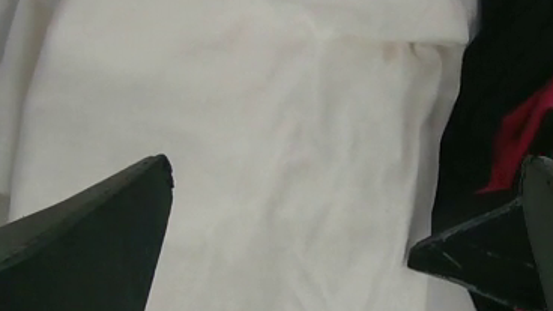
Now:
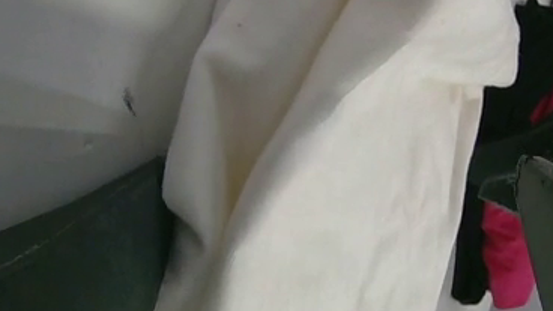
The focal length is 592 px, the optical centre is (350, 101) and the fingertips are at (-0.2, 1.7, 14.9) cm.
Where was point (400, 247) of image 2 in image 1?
[320, 175]
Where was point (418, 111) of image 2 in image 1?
[328, 64]
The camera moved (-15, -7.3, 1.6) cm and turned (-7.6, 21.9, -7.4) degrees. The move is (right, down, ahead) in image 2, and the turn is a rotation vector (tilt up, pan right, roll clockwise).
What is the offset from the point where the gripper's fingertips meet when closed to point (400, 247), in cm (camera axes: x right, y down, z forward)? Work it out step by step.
Match in image 1: (320, 175)
Lens distortion: small
Without the rotation = (320, 175) rotated by (7.6, -21.9, 7.4) degrees = (73, 78)
Disparity in x = 73 - 400 = -327 px
Pixels from centre = 73 - 350 = -277 px
Depth = (focal length · move right - pixels from centre · move ahead) / disparity = (592 · (-15) - (-277) · 1.6) / (-327) = (-8880 - (-443.2)) / (-327) = -8436.8 / (-327) = 25.8 cm
Right of the camera = (x - centre x) · depth / focal length = (400 - 350) · 25.8 / 592 = 2.2 cm
Down from the camera = (y - centre y) · depth / focal length = (247 - 101) · 25.8 / 592 = 6.4 cm
Offset = (right, down, depth) - fingertips = (2.2, 6.4, 25.8) - (-0.2, 1.7, 14.9) = (2.4, 4.7, 10.9) cm
Would the fingertips close on that exact spot? no
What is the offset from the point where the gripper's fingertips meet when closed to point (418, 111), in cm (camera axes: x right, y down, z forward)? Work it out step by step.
Match in image 1: (328, 64)
Lens distortion: small
Without the rotation = (328, 64) rotated by (7.6, -21.9, 7.4) degrees = (95, -43)
Disparity in x = 95 - 418 = -323 px
Pixels from centre = 95 - 350 = -255 px
Depth = (focal length · move right - pixels from centre · move ahead) / disparity = (592 · (-15) - (-255) · 1.6) / (-323) = (-8880 - (-408)) / (-323) = -8472 / (-323) = 26.2 cm
Right of the camera = (x - centre x) · depth / focal length = (418 - 350) · 26.2 / 592 = 3.0 cm
Down from the camera = (y - centre y) · depth / focal length = (111 - 101) · 26.2 / 592 = 0.4 cm
Offset = (right, down, depth) - fingertips = (3.0, 0.4, 26.2) - (-0.2, 1.7, 14.9) = (3.2, -1.3, 11.3) cm
Would the fingertips close on that exact spot? no
